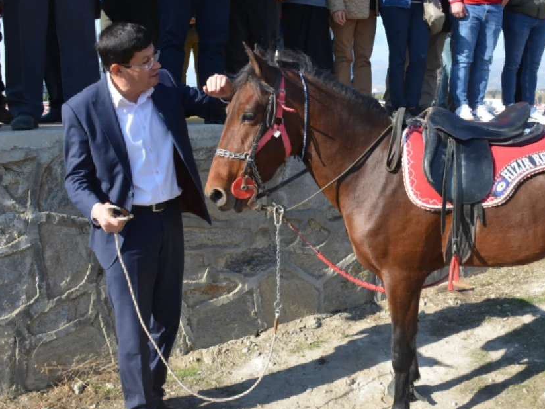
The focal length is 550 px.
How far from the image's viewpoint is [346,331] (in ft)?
14.0

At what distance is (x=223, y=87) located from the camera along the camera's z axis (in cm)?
286

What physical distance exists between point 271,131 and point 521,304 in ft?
10.5

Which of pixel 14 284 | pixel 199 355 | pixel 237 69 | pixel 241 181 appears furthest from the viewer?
pixel 237 69

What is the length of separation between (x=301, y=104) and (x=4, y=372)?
2342mm

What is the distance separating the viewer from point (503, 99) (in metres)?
6.04

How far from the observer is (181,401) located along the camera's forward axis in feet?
11.3

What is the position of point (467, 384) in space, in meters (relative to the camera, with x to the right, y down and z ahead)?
(1.29, 1.18, 3.56)

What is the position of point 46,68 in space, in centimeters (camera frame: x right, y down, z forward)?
(-174, -105, 438)

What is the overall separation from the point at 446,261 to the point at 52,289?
2.32 m

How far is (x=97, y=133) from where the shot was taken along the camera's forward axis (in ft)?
8.77

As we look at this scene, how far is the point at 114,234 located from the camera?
2.75 meters

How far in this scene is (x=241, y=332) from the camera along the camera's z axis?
4.13 metres

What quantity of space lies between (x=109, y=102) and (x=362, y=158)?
4.24ft

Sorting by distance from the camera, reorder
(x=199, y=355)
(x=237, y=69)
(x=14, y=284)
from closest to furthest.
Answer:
(x=14, y=284) < (x=199, y=355) < (x=237, y=69)

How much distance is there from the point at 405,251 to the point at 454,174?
47cm

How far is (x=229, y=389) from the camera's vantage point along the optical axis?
11.8 ft

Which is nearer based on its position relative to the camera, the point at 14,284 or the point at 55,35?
the point at 14,284

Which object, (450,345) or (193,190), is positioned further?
(450,345)

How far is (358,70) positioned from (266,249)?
214cm

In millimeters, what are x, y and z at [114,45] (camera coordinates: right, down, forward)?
(-718, -724, 2567)

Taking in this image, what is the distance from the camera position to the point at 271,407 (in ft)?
11.1
